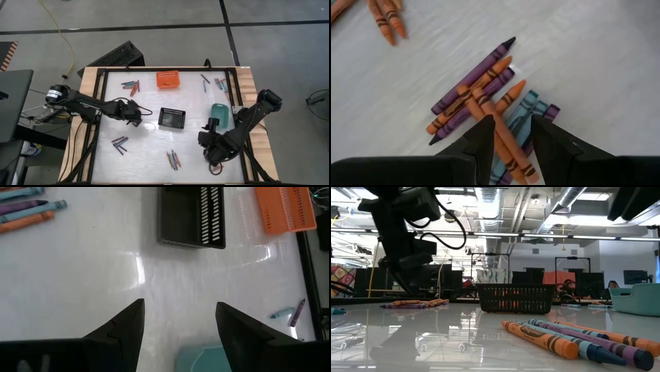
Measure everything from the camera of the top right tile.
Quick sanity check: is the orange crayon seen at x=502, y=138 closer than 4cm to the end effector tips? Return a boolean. true
